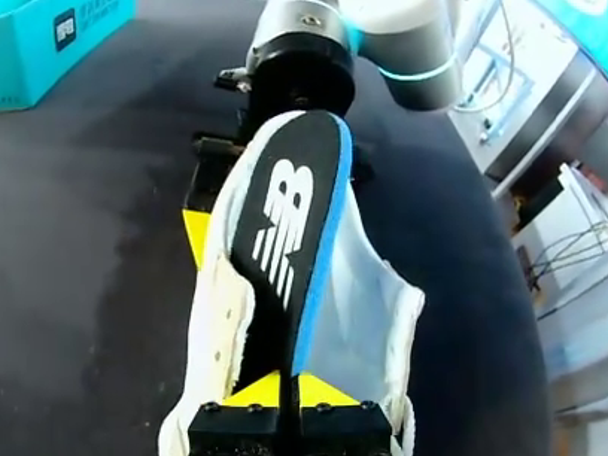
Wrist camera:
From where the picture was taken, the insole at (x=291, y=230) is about 12 cm away.
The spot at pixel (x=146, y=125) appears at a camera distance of 30 cm.
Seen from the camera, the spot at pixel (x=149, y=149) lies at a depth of 28 cm.
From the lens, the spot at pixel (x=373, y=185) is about 33 cm away.
